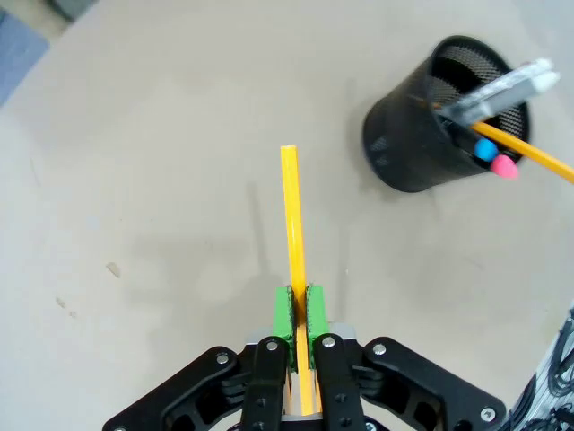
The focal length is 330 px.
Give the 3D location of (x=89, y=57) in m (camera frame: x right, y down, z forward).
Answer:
(-0.164, -0.135, 0.211)

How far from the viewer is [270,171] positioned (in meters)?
0.23

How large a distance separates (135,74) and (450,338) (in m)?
0.34

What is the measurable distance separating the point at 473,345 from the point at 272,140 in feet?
0.83

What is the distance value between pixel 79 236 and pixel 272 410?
205 mm

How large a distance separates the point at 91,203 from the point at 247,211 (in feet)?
0.39

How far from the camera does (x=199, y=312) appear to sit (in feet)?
0.72

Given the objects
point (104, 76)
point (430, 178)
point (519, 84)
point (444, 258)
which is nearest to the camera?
point (519, 84)

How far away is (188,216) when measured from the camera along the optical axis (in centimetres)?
22.2

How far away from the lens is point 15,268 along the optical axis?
0.20 meters

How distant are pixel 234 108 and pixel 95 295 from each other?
17.5 centimetres

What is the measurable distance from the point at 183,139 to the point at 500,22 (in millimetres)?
366

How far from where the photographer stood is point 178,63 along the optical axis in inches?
8.70

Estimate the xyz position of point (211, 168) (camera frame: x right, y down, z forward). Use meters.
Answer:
(-0.053, -0.037, 0.224)

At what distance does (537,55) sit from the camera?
0.28m

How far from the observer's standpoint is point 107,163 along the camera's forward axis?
0.21 meters

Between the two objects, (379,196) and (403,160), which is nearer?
(403,160)

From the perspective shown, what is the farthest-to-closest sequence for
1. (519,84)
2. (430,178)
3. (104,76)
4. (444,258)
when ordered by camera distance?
(444,258) → (104,76) → (430,178) → (519,84)

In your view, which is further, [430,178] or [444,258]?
[444,258]

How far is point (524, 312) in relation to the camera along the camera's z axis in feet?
0.86

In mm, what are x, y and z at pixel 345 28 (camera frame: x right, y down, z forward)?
(50, -162, 239)

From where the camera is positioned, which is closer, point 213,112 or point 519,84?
point 519,84

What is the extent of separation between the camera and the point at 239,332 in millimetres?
224
